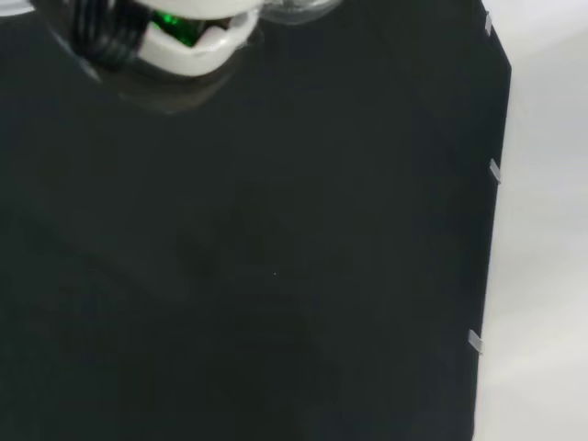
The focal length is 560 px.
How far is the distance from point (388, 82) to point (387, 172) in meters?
0.110

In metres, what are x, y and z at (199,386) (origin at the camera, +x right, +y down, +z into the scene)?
(-0.067, 0.115, 0.393)

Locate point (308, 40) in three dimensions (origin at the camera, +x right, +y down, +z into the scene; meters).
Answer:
(0.011, -0.173, 0.538)

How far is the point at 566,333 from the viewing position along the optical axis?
72.5 cm

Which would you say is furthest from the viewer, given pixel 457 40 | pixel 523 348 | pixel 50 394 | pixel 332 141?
pixel 457 40

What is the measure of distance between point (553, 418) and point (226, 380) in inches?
18.57

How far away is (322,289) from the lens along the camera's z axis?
1.689 ft

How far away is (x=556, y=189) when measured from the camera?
835 mm

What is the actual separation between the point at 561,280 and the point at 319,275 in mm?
420

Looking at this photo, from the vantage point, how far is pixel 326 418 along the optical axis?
1.637 ft

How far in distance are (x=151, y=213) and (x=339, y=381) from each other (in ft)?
0.823

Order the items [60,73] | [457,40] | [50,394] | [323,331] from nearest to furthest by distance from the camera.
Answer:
[50,394] < [60,73] < [323,331] < [457,40]

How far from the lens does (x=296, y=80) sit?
0.516m

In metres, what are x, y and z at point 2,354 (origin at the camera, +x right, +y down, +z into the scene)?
(-0.153, 0.069, 0.294)

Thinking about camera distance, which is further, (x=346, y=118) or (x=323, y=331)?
(x=346, y=118)

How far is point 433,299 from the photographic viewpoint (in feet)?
2.260

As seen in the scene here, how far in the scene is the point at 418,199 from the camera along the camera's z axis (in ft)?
2.252

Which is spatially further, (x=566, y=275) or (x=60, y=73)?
(x=566, y=275)

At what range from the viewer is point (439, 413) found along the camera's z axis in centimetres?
66.7

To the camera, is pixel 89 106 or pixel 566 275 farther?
pixel 566 275

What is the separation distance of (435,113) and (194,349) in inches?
19.68

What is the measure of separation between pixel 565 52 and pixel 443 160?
0.375 meters

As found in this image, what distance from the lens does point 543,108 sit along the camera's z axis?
3.022 feet
